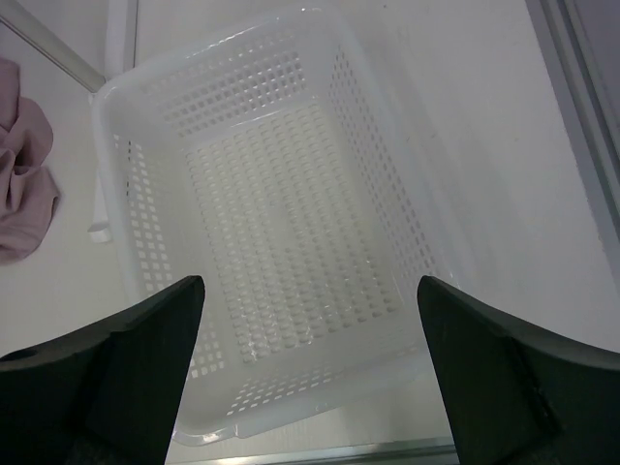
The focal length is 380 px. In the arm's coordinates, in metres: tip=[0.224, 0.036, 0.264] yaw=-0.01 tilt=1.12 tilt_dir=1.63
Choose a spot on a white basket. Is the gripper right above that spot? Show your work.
White basket: at (262, 174)
Going straight down, the gripper lands at: (349, 313)
Offset right in the image: about -0.096 m
Offset up in the image: about 0.158 m
Image right, in the arm's axes = (cos(yaw), sin(yaw)) = (cos(-0.01), sin(-0.01)) = (1.000, -0.010)
Image up, in the arm's axes = (-sin(yaw), cos(yaw)) = (0.010, 1.000)
Move = offset right * image right + offset up * image up = -0.096 * (1.000, -0.010) + 0.158 * (0.010, 1.000) = (-0.094, 0.159) m
Target = tip + move = (0.224, 0.036) + (-0.094, 0.159) = (0.130, 0.195) m
Length of the move = sqrt((-0.094)^2 + 0.159^2) = 0.185 m
Lined up (within 0.02 m)? 0.185 >= 0.02, so no
